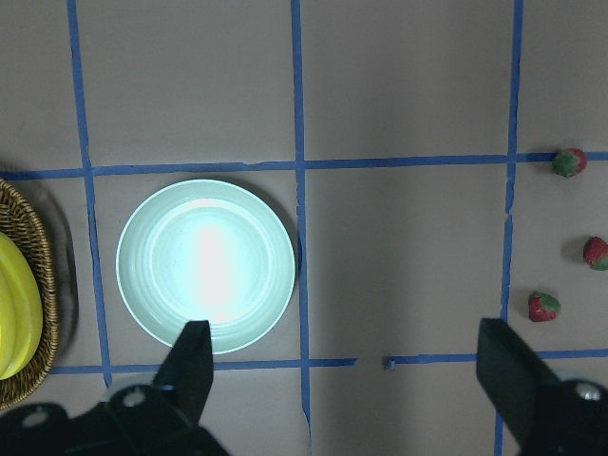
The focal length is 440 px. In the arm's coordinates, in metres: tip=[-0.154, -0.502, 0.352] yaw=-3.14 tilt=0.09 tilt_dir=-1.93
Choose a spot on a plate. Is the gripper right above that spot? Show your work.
Plate: pixel (205, 252)
Spot straight below the gripper: (319, 223)
Offset right in the picture ≈ -0.129 m
Offset up in the picture ≈ -0.030 m
Picture right, in the arm's axes = (cos(yaw), sin(yaw)) = (cos(-3.14), sin(-3.14)) = (-1.000, -0.002)
Picture up, in the arm's axes = (-sin(yaw), cos(yaw)) = (0.002, -1.000)
Move = offset right × picture right + offset up × picture up = -0.129 × (-1.000, -0.002) + (-0.030) × (0.002, -1.000) = (0.129, 0.030) m
New position = tip + move = (-0.154, -0.502) + (0.129, 0.030) = (-0.025, -0.472) m
Length of the move = √(0.129² + 0.030²) = 0.132 m
Lined up (within 0.02 m)? 0.132 ≥ 0.02, so no
